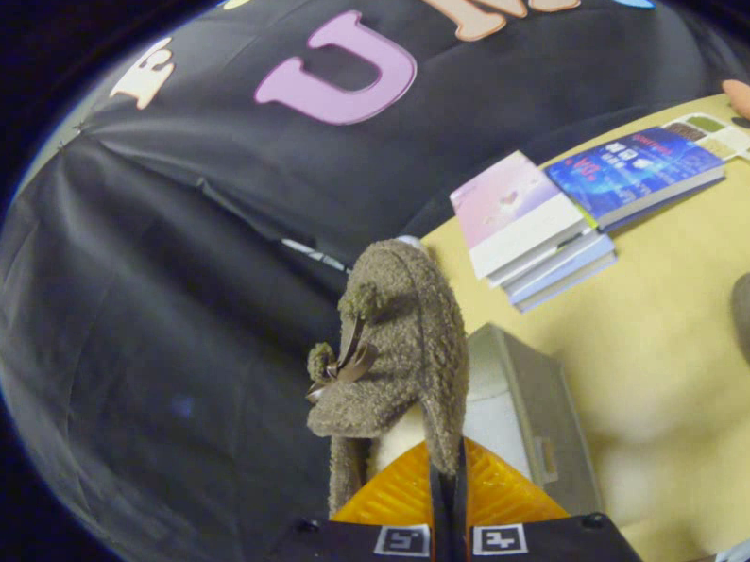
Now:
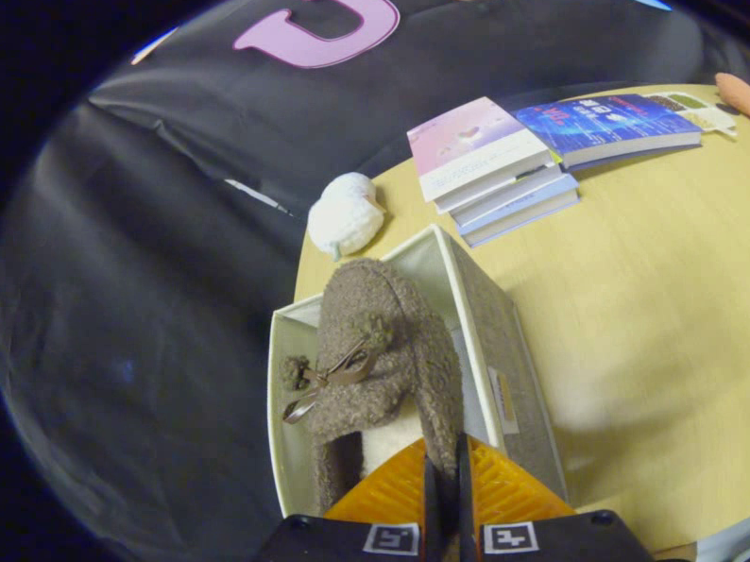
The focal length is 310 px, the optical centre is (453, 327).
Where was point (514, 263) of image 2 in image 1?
[559, 325]
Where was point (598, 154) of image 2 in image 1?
[630, 210]
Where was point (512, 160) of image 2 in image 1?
[553, 231]
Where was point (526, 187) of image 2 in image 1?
[567, 254]
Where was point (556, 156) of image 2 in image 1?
[592, 221]
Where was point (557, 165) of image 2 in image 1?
[594, 230]
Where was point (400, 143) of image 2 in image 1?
[442, 199]
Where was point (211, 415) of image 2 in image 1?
[287, 458]
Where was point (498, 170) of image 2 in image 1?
[541, 243]
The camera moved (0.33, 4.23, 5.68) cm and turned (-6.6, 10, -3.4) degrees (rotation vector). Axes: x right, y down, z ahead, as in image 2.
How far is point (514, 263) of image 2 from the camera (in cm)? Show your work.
Match in image 1: (559, 325)
Lens distortion: too large to triangulate
Estimated depth ≈ 36.1 cm
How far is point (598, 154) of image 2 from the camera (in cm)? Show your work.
Match in image 1: (630, 210)
Lens distortion: too large to triangulate
Estimated depth ≈ 29.9 cm
